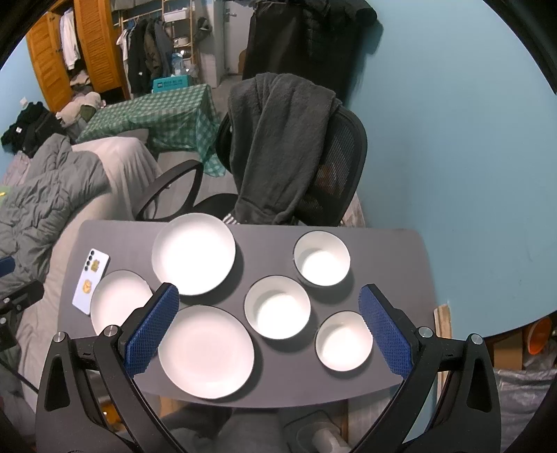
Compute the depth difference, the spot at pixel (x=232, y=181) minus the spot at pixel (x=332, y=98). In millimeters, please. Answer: 978 mm
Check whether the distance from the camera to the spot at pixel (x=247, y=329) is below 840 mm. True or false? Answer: True
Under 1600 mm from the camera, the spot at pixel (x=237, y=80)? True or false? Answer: False
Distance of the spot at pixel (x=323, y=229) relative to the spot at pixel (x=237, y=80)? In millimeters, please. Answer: 2603 mm
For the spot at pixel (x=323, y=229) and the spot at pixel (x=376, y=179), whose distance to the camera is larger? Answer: The spot at pixel (x=376, y=179)
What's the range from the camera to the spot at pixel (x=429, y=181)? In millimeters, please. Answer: 438 mm
